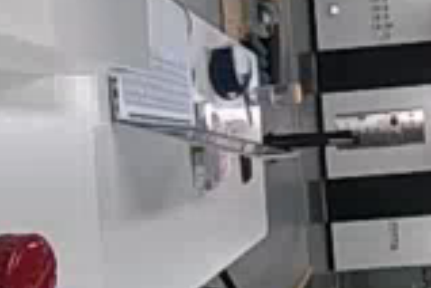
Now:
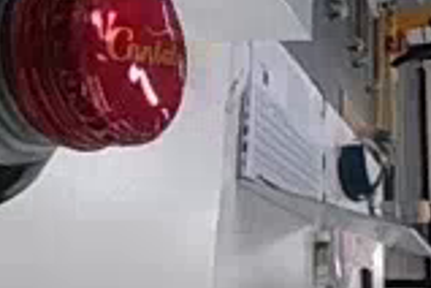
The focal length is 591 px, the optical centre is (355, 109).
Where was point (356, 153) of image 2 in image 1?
[225, 57]
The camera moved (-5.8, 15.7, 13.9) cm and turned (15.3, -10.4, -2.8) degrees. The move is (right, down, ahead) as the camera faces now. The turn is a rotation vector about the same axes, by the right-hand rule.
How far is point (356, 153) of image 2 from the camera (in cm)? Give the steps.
In image 1: (225, 57)
Lens distortion: small
With the camera's turn undone = (225, 57) rotated by (-15.3, 10.4, 2.8) degrees = (333, 212)
Shift in y = 212 - 153 = 59 px
Pixels from centre = 212 - 109 = 103 px
Depth = (focal length · move down - pixels from centre · move ahead) / shift = (591 · 15.7 - 103 · 13.9) / 59 = (9278.7 - 1431.7) / 59 = 7847 / 59 = 133.0 cm
